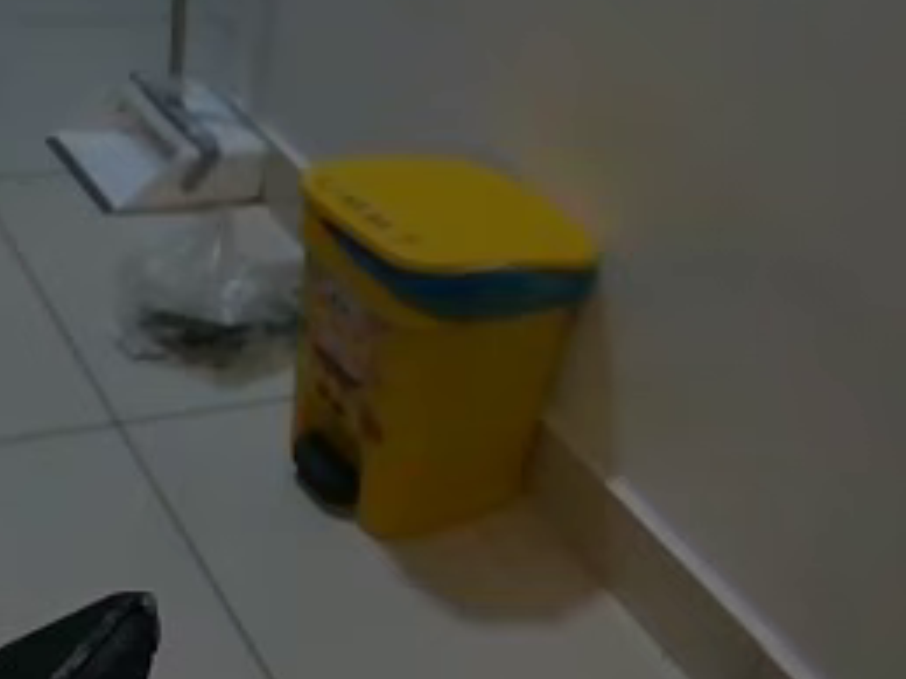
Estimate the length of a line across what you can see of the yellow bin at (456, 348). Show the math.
Actual size ≈ 21.4 cm
Opposite edges: (297, 344), (567, 352)
Size in the image = √((567 - 297)² + (352 - 344)²) = 270 px
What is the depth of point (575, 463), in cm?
112.5
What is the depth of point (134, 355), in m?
1.24
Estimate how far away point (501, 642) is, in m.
1.04
